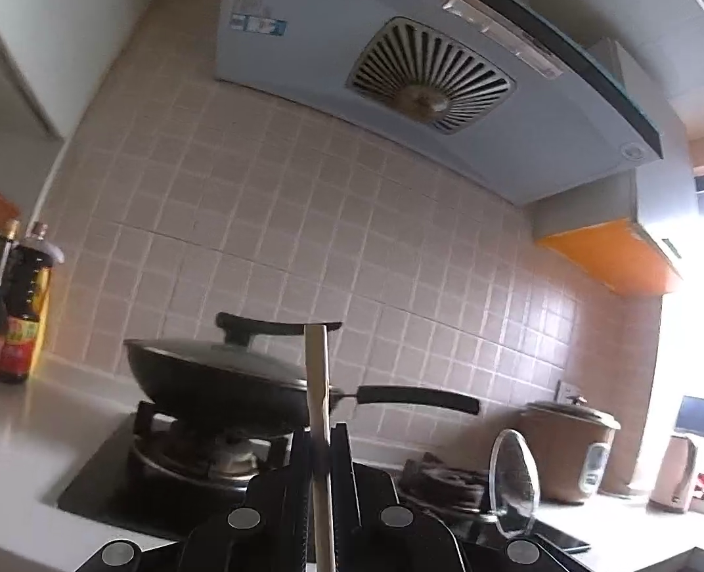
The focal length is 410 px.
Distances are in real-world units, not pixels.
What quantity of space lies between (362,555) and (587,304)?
137.3 cm

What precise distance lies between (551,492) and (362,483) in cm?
97.0

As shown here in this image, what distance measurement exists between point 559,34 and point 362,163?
55.2 centimetres

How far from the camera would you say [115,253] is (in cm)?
72.9

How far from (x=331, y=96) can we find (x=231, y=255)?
446 millimetres

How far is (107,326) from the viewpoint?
2.323 ft

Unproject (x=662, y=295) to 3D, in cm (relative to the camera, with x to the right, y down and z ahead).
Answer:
(110.1, -1.0, 112.0)

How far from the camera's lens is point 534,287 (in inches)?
43.52

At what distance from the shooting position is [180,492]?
1.227ft

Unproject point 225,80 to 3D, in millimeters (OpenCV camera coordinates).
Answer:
(-287, -501, 847)

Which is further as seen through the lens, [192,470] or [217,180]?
[217,180]

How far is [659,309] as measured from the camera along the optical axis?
1125 millimetres

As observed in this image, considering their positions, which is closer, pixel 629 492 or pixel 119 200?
pixel 119 200

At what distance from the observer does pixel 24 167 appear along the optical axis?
63.6 cm

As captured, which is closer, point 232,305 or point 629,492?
point 232,305

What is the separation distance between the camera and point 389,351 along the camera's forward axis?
91.9cm

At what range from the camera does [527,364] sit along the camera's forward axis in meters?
1.067

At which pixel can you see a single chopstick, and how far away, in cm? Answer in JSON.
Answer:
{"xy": [320, 404], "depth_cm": 12.3}
